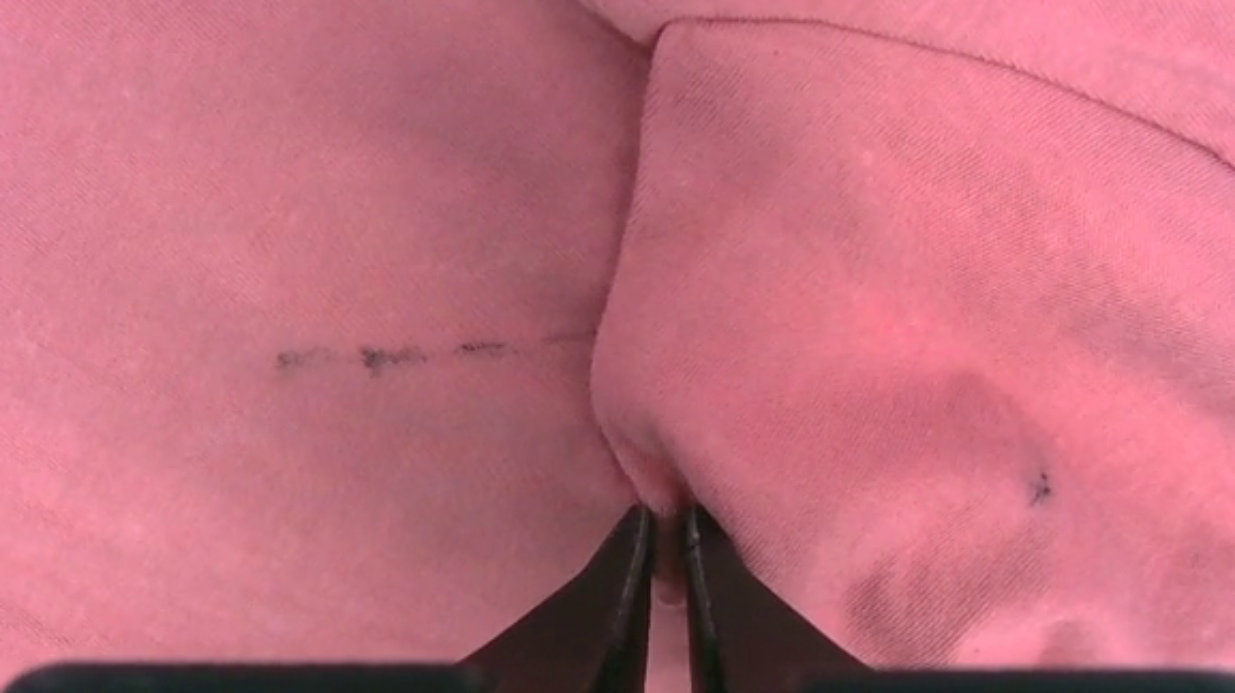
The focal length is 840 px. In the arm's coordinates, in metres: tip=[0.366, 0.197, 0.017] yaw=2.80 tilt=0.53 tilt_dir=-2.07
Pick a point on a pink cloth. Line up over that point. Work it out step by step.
Pink cloth: pixel (904, 229)
Spot straight below the gripper: (667, 523)
Error right in the picture ≈ 0.039 m
Error up in the picture ≈ 0.050 m
Picture right, in the arm's axes = (cos(yaw), sin(yaw)) = (cos(2.80), sin(2.80)) = (-0.942, 0.335)
Picture up, in the arm's axes = (-sin(yaw), cos(yaw)) = (-0.335, -0.942)
Move = error right × picture right + error up × picture up = 0.039 × (-0.942, 0.335) + 0.050 × (-0.335, -0.942) = (-0.053, -0.034) m
Target = tip + move = (0.366, 0.197) + (-0.053, -0.034) = (0.313, 0.163) m
Length of the move = √((-0.053)² + (-0.034)²) = 0.063 m
Already lined up (within 0.02 m)? 0.063 ≥ 0.02, so no
